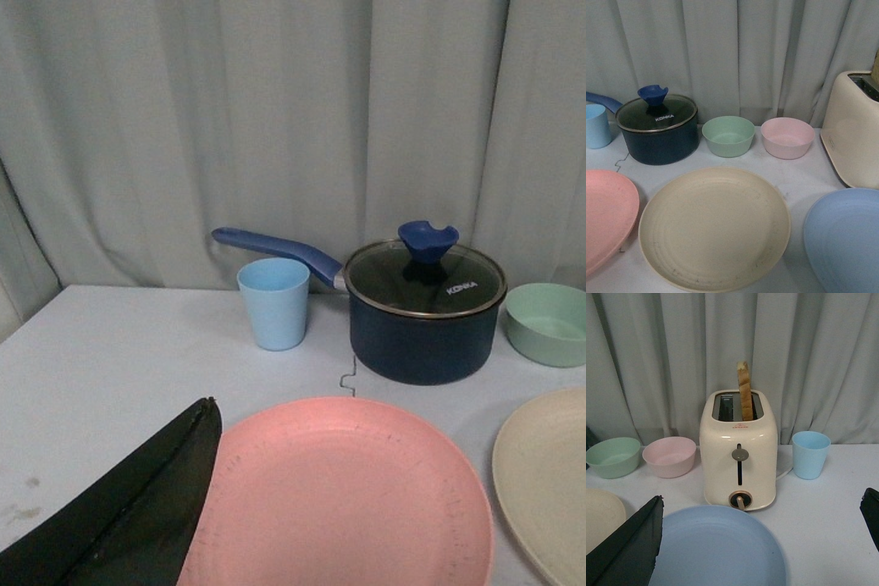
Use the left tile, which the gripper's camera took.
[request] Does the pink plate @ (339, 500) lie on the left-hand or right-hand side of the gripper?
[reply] Confirmed: left.
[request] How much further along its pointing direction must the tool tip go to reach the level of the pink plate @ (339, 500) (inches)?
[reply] About 7 in along the axis.
